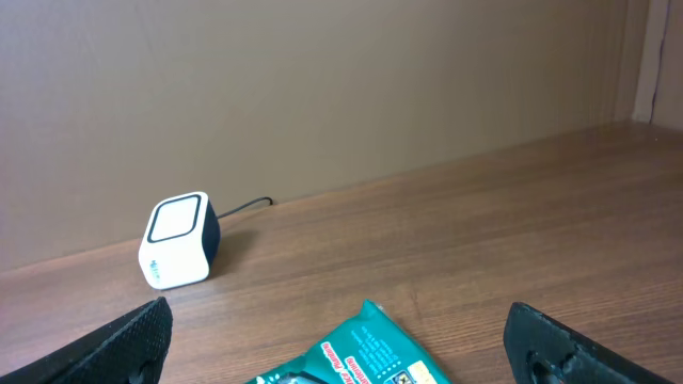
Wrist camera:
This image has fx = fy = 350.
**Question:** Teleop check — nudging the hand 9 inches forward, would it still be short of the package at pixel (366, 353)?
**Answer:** no

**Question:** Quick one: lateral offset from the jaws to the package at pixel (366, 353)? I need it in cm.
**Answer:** right: 2.1 centimetres

